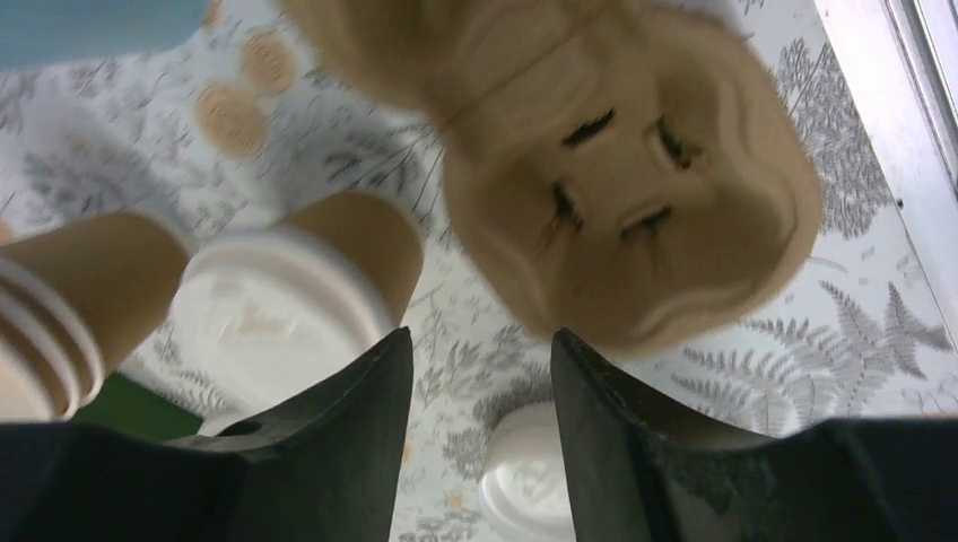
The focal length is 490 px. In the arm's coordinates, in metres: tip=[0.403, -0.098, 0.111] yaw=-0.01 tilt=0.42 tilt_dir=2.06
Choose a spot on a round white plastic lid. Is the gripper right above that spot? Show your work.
Round white plastic lid: pixel (523, 494)
Spot straight below the gripper: (500, 285)
Error right in the image ≈ 0.008 m
Error up in the image ≈ -0.167 m
Image right, in the arm's axes = (cos(yaw), sin(yaw)) = (cos(-0.01), sin(-0.01)) = (1.000, -0.010)
Image up, in the arm's axes = (-sin(yaw), cos(yaw)) = (0.010, 1.000)
Move = error right * image right + error up * image up = 0.008 * (1.000, -0.010) + (-0.167) * (0.010, 1.000) = (0.006, -0.167) m
Target = tip + move = (0.403, -0.098) + (0.006, -0.167) = (0.409, -0.265) m
Distance to move = sqrt(0.006^2 + (-0.167)^2) = 0.167 m
Lined up (within 0.02 m)? 0.167 >= 0.02, so no
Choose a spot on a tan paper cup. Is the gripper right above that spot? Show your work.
Tan paper cup: pixel (111, 260)
Spot straight below the gripper: (500, 285)
Error right in the image ≈ -0.207 m
Error up in the image ≈ -0.023 m (measured parallel to the ground, though from here the point appears above the landing spot)
Image right, in the arm's axes = (cos(yaw), sin(yaw)) = (cos(-0.01), sin(-0.01)) = (1.000, -0.010)
Image up, in the arm's axes = (-sin(yaw), cos(yaw)) = (0.010, 1.000)
Move = error right * image right + error up * image up = -0.207 * (1.000, -0.010) + (-0.023) * (0.010, 1.000) = (-0.207, -0.021) m
Target = tip + move = (0.403, -0.098) + (-0.207, -0.021) = (0.196, -0.119) m
Distance to move = sqrt((-0.207)^2 + (-0.021)^2) = 0.208 m
Lined up (within 0.02 m)? 0.208 >= 0.02, so no
